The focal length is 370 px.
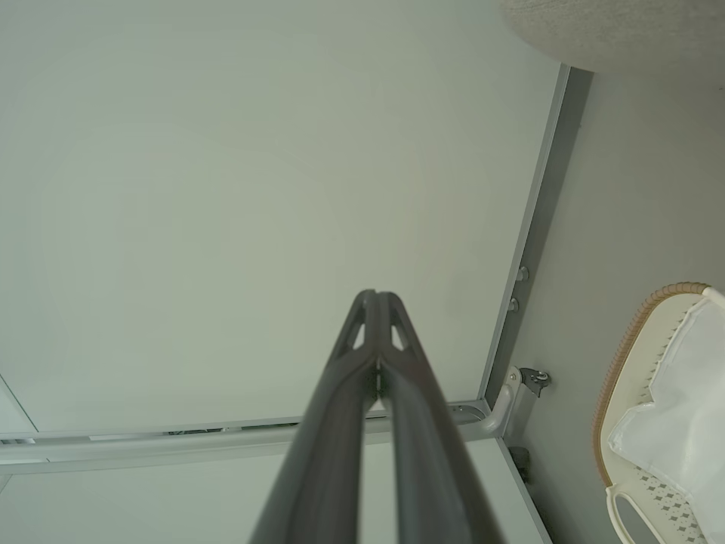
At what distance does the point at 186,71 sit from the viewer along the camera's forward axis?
0.568 metres

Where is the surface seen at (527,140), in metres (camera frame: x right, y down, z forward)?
(0.299, -0.237, 0.666)

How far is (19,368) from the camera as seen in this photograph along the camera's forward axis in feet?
2.646

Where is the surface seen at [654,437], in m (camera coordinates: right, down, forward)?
(0.355, 0.201, 0.439)

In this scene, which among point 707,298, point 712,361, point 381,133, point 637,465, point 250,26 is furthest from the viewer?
point 381,133

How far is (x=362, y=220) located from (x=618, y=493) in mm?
558

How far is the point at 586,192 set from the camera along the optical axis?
0.673 meters

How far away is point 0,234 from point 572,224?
106.5 centimetres

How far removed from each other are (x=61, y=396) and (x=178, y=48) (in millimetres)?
829

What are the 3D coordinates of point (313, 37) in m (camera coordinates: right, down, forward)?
(-0.075, -0.360, 0.563)

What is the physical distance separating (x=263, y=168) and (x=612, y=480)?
0.685 m

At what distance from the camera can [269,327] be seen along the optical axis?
0.823 meters

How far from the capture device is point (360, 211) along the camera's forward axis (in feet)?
2.334

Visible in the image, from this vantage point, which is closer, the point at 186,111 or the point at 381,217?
the point at 186,111

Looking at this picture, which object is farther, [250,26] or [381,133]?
[381,133]

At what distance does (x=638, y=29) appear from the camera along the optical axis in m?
0.208

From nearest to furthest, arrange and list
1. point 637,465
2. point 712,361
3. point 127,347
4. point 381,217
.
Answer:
point 712,361, point 637,465, point 381,217, point 127,347

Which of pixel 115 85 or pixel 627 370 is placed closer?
pixel 627 370

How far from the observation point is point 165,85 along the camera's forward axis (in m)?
0.574

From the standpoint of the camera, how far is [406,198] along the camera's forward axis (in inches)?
27.76

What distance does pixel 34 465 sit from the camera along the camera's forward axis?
81.4 centimetres

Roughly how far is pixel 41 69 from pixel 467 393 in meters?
1.099

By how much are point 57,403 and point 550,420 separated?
3.765 ft
